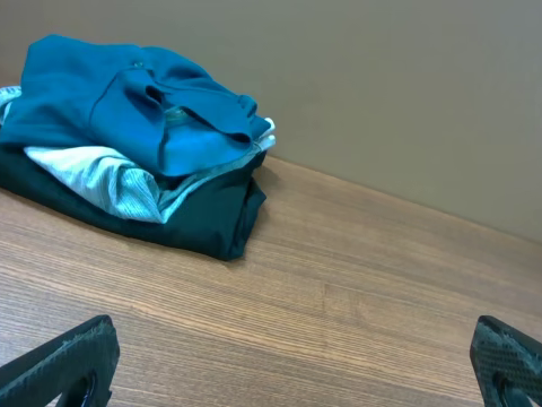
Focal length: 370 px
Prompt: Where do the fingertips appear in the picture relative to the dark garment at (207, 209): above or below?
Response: below

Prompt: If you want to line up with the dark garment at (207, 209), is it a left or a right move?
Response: left

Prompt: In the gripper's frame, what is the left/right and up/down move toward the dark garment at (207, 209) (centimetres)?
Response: 9.0 centimetres to the left, 9.4 centimetres down

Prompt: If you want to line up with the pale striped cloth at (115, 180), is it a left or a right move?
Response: left

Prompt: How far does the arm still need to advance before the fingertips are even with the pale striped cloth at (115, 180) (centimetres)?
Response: 22.9 centimetres

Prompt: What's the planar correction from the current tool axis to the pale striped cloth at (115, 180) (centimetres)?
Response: 16.1 centimetres to the left, 5.1 centimetres down

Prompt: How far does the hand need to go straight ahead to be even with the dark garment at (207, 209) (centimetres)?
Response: 25.6 centimetres

